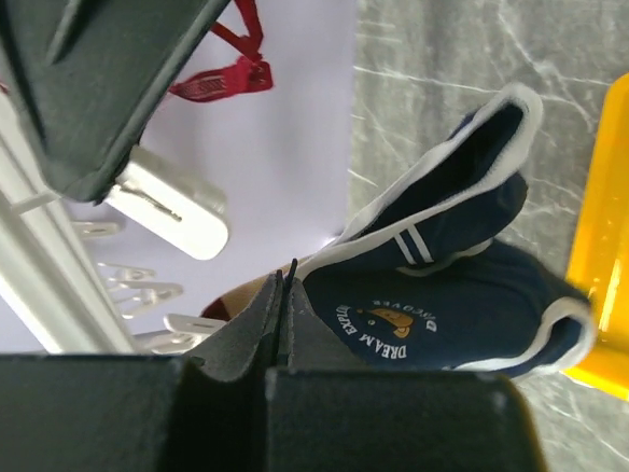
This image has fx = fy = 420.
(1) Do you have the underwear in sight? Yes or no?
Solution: Yes.
